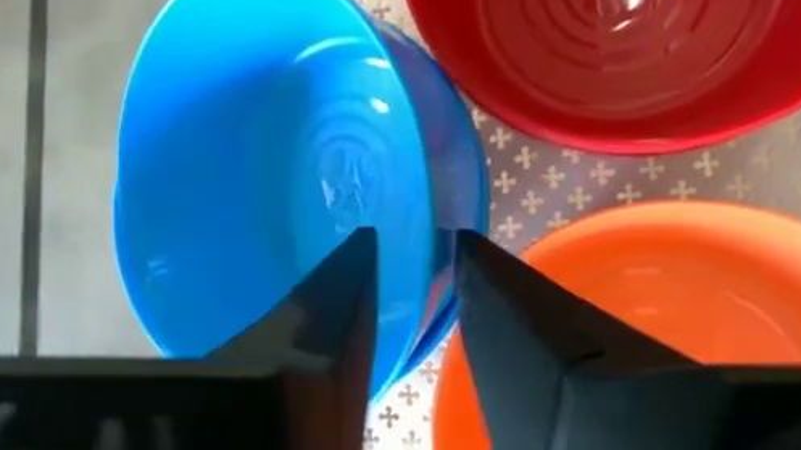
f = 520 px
Which horizontal direction in the frame leads the blue bowl at (279,162) to the red bowl at (616,0)? Right.
To place the blue bowl at (279,162) at the red bowl at (616,0), would a person move it down or up in the picture? Up.
Which direction, right or left, would a robot push the orange bowl at (680,307) to get it to the blue bowl at (279,162)? Left.
Toward the blue bowl at (279,162) in the image: is the orange bowl at (680,307) moved up or down? Up.
